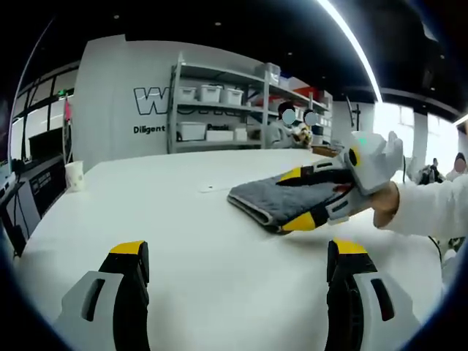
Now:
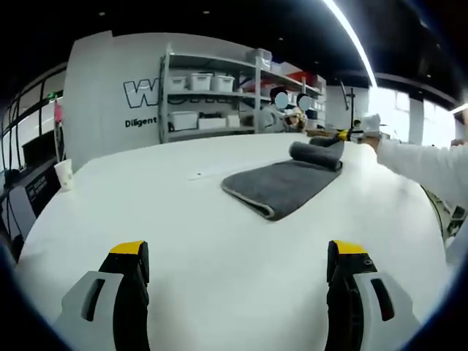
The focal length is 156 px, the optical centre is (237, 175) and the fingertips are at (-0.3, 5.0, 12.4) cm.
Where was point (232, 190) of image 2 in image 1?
[238, 202]
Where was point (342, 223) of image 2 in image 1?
[343, 233]
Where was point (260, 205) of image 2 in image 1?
[261, 212]
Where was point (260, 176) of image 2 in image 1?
[265, 186]
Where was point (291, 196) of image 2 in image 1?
[293, 205]
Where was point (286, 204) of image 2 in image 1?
[287, 212]
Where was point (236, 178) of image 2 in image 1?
[242, 188]
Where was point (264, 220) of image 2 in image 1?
[265, 232]
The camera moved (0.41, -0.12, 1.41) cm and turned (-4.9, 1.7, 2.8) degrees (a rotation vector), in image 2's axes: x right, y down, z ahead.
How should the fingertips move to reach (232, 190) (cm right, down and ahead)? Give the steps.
In image 1: (238, 202)
Lens distortion: small
With the camera's turn undone = (238, 202) rotated by (4.9, -1.7, -2.8) degrees = (234, 188)
Disparity in x = 234 - 232 = 2 px, too small to triangulate
Depth by eye ~ 28.1 cm
Right of the camera = (x - centre x) * depth / focal length = (232 - 237) * 28.1 / 156 = -0.9 cm
Down from the camera = (y - centre y) * depth / focal length = (190 - 175) * 28.1 / 156 = 2.7 cm
From the fingertips = (right, down, depth) - fingertips = (-0.9, 2.7, 28.1) - (-0.3, 5.0, 12.4) = (-0.6, -2.3, 15.7) cm
Between the fingers? no
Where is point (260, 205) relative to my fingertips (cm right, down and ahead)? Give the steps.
In image 1: (261, 212)
Lens distortion: small
With the camera's turn undone = (261, 212) rotated by (4.9, -1.7, -2.8) degrees = (257, 197)
Disparity in y = 197 - 205 = -8 px, too small to triangulate
Depth by eye ~ 23.7 cm
Right of the camera ~ 3.7 cm
Down from the camera ~ 4.8 cm
From the fingertips = (right, down, depth) - fingertips = (3.7, 4.8, 23.7) - (-0.3, 5.0, 12.4) = (4.0, -0.2, 11.3) cm
Between the fingers? no
